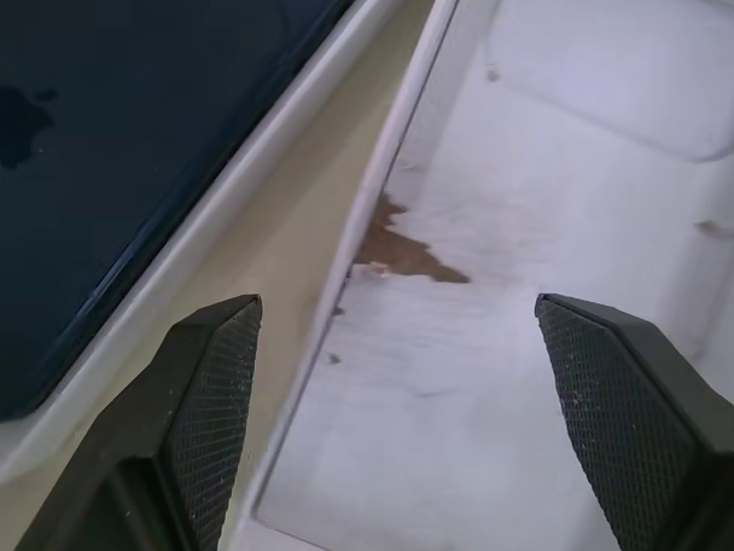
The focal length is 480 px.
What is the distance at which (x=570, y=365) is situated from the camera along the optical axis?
0.09 meters

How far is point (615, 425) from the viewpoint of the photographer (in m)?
0.07

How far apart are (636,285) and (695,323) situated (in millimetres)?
23

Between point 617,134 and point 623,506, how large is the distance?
0.403 ft

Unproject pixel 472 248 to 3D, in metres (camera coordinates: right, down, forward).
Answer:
(0.033, -0.009, 0.150)

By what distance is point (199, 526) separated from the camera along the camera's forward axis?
0.07 meters

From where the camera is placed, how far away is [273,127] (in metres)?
0.13

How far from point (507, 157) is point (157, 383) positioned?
0.12 m

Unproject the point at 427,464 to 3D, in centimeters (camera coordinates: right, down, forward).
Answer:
(1.9, 5.8, 14.7)

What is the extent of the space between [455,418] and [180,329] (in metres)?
0.10

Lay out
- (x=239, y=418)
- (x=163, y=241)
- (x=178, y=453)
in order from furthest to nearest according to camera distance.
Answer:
(x=163, y=241), (x=239, y=418), (x=178, y=453)

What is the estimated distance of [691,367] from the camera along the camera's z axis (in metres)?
0.07

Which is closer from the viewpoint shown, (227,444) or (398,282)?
(227,444)

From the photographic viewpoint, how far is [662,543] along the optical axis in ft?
0.21

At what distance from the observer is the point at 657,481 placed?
65 mm

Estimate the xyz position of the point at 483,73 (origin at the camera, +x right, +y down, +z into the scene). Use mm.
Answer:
(37, -64, 152)

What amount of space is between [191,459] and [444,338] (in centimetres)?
9.7

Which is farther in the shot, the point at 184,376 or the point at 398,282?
the point at 398,282

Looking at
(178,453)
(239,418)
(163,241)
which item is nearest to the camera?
(178,453)

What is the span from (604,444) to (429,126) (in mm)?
105

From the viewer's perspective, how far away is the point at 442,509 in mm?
146

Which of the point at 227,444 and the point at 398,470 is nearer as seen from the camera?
the point at 227,444

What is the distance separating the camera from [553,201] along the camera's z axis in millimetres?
153
